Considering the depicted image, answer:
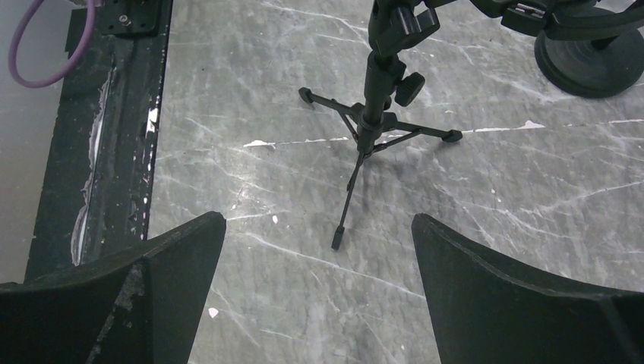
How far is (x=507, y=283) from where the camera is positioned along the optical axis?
0.235ft

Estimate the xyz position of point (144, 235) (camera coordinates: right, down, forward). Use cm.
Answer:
(-19.1, 5.7, 34.0)

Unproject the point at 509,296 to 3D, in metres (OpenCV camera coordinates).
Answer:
(0.039, 0.025, 0.070)

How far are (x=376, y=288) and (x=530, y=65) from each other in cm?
31.2

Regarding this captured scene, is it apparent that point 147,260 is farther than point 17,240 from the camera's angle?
No

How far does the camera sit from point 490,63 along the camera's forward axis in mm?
384

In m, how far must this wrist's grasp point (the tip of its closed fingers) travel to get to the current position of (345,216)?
0.192

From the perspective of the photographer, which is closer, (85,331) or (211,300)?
(85,331)

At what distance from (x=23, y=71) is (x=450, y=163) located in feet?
1.699

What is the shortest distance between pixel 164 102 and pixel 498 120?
15.07 inches

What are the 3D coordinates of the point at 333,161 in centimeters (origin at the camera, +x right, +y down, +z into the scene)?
(0.5, -2.1, 35.6)

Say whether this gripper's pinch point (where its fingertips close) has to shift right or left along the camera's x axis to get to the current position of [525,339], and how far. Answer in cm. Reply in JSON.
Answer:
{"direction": "right", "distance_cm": 4.5}

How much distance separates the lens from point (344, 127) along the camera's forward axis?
36.7 centimetres

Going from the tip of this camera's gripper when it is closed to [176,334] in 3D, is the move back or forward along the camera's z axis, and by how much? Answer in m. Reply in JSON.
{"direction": "back", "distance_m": 0.043}

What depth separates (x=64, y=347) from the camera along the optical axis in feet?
0.206

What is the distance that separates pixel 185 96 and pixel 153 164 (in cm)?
8.8

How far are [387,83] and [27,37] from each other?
482mm

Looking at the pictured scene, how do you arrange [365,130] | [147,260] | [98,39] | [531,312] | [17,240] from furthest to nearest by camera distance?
[98,39] → [17,240] → [365,130] → [147,260] → [531,312]

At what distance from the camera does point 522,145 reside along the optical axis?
0.354 m

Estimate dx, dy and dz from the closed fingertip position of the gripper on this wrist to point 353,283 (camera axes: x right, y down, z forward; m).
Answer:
(0.031, 0.081, 0.170)

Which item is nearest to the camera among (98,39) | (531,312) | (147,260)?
(531,312)

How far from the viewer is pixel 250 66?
39.5 centimetres

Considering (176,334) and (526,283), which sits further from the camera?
(176,334)

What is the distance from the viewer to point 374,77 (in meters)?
0.204

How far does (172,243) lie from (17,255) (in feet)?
1.176

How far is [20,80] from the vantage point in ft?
1.287

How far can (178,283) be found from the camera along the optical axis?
0.354 ft
